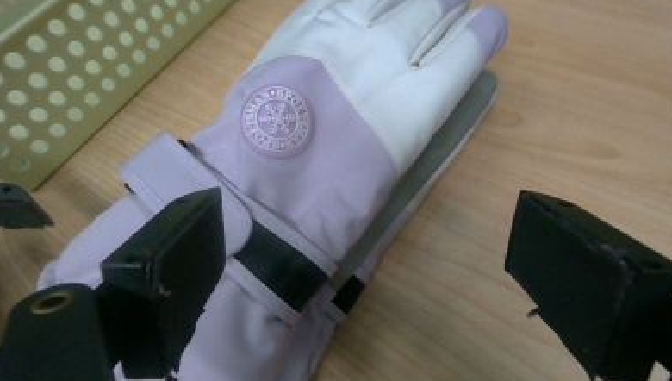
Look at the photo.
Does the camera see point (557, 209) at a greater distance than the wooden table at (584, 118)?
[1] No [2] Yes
[1]
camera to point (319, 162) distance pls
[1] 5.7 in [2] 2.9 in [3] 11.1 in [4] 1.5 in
[1]
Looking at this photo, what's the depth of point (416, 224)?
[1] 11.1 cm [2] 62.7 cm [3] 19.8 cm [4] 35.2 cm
[3]
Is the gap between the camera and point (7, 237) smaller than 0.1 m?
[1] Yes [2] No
[2]
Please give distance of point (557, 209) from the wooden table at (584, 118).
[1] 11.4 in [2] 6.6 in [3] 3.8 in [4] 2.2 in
[2]
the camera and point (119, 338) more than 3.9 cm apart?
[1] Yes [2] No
[1]
